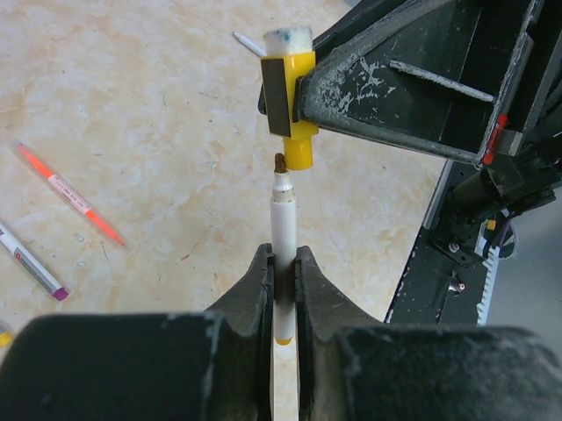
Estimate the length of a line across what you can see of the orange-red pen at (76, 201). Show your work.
Actual size ≈ 14.4 cm
Edge pixels: (16, 143), (123, 246)
Apparent size = √((123 − 16)² + (246 − 143)²) = 149 px
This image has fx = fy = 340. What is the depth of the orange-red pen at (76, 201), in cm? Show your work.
Distance = focal length × actual size / apparent size = 340 × 14.4 / 149 = 32.9 cm
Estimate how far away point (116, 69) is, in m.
0.400
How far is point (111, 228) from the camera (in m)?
0.327
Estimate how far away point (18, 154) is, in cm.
32.5
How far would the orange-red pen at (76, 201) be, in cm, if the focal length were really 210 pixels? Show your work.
Distance = focal length × actual size / apparent size = 210 × 14.4 / 149 = 20.3 cm
